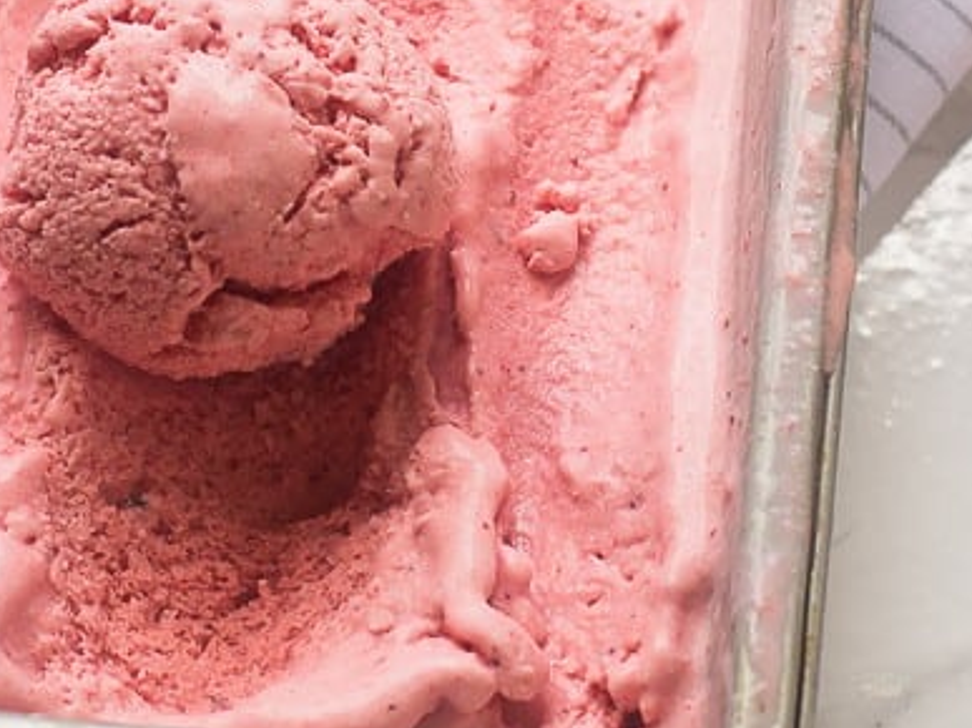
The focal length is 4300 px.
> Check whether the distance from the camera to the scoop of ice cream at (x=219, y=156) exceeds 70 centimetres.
no
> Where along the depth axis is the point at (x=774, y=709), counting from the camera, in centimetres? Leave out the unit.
46.2
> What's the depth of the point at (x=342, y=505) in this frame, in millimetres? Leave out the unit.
506
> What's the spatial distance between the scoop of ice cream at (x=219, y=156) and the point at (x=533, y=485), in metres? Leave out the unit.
0.054
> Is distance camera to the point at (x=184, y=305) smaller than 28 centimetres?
no
